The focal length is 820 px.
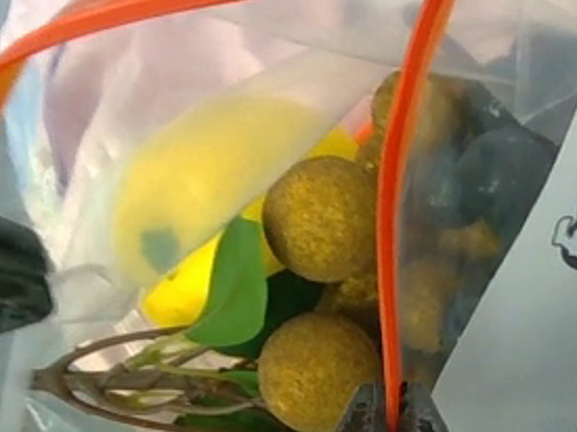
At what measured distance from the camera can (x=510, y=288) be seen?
14.9 centimetres

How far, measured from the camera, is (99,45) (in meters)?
0.442

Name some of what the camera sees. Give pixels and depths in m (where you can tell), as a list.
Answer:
- white label [571,361]: 0.155 m
- zip-top bag [257,57]

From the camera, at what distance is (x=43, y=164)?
44.4 cm

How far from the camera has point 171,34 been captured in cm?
37.2

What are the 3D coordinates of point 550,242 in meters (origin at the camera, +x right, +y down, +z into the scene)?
(0.050, 0.005, 0.152)

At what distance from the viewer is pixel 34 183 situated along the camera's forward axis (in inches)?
18.04

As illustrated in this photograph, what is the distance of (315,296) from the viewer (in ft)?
0.615

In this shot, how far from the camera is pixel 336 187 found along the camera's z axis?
17.5cm

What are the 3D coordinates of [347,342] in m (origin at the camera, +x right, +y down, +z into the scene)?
(0.013, 0.028, 0.177)

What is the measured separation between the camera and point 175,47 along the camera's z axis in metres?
0.367
